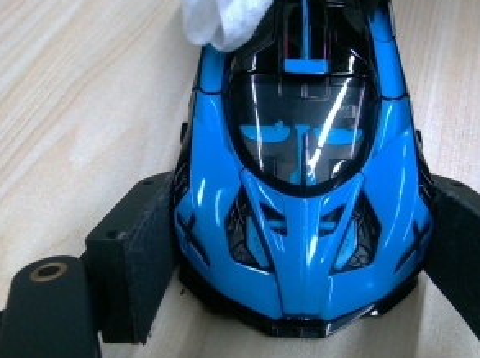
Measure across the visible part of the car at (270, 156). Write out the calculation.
Actual size ≈ 5.8 cm
Endpoints: (179, 156), (421, 156)
Size in the image = 421 − 179 = 242 px
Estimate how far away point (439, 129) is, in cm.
12.8
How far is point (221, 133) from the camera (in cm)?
8.5
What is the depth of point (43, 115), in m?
0.127
